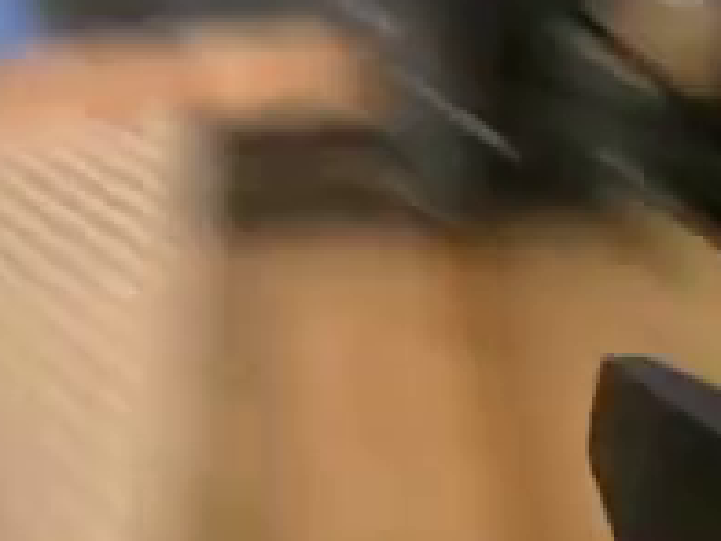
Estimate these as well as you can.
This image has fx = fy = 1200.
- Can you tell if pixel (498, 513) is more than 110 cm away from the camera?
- no
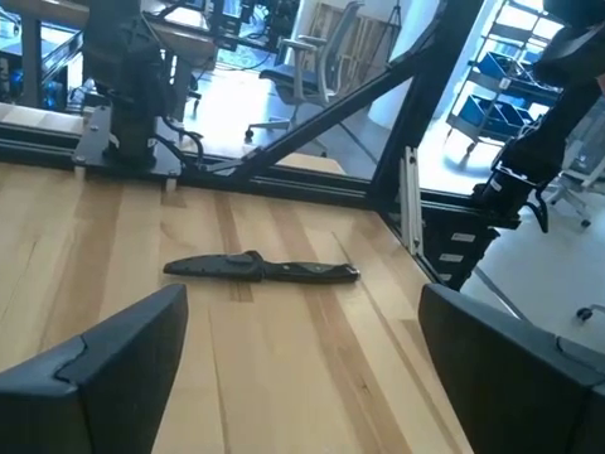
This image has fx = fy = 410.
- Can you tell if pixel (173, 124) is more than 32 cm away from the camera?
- yes
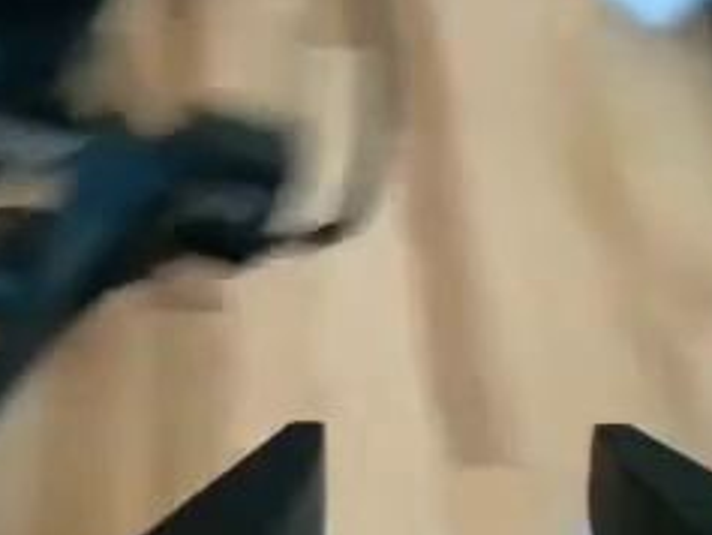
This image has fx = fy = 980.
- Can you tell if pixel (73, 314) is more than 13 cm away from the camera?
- yes
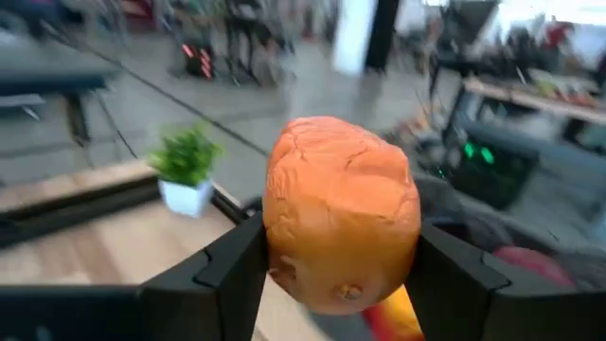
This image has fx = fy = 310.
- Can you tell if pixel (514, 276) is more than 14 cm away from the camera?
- no
